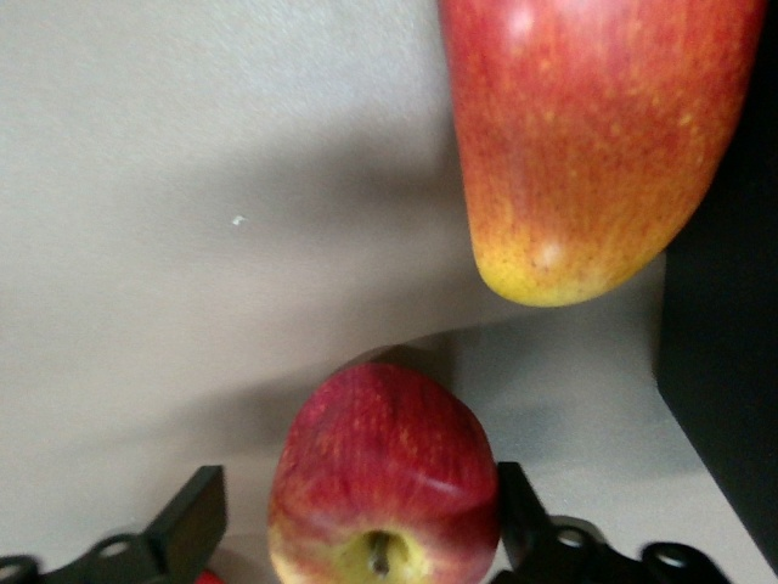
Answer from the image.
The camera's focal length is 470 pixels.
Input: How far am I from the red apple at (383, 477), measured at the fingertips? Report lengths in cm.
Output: About 5 cm.
